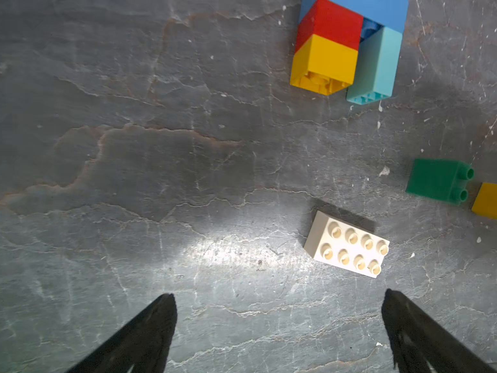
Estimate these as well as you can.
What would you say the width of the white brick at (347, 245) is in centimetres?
3.2 centimeters
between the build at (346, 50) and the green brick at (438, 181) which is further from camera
the green brick
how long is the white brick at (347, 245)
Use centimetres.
6.6 centimeters
